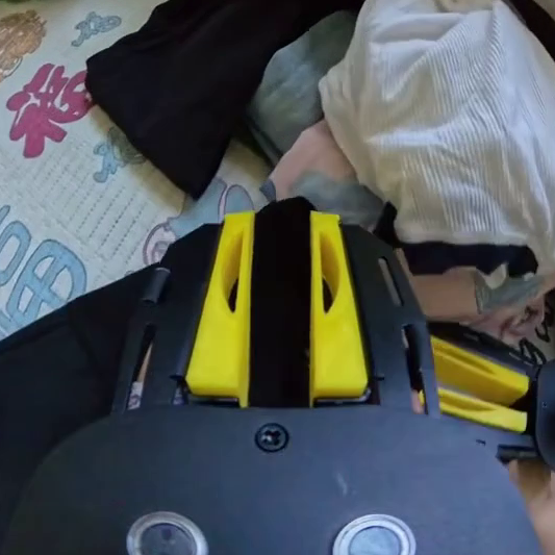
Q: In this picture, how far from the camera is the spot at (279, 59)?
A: Approximately 16.0 cm.
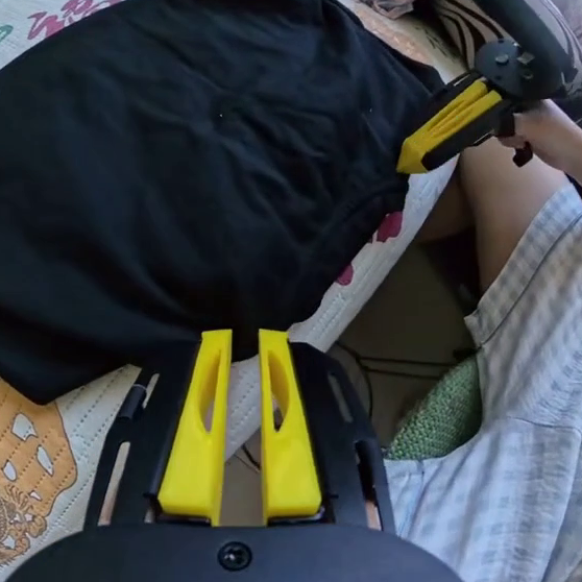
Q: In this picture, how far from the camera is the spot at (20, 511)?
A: Approximately 11.2 cm.
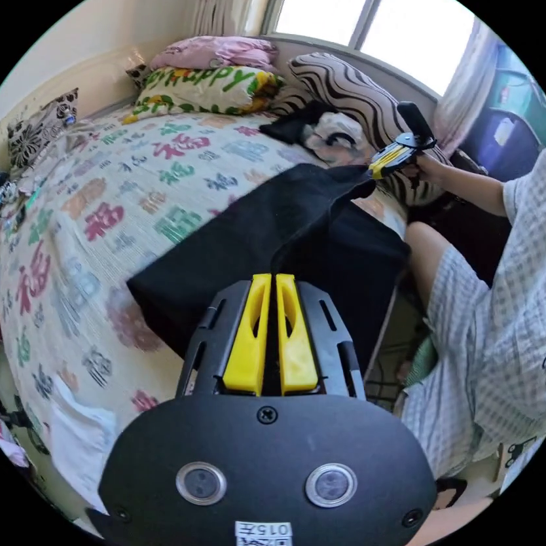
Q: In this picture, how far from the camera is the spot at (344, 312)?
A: Approximately 36.7 cm.
